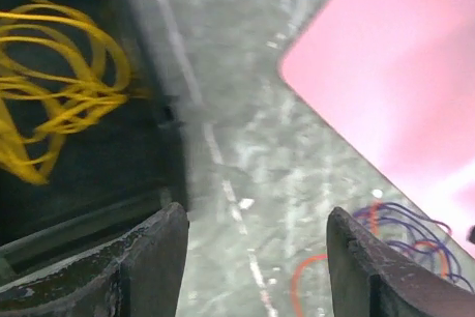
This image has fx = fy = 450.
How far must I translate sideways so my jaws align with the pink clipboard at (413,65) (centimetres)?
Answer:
right: 12.5 centimetres
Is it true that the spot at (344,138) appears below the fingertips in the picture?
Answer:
no
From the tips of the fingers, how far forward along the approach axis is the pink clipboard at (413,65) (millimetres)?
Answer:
229 millimetres
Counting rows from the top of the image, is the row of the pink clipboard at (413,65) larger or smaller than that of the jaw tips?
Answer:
smaller
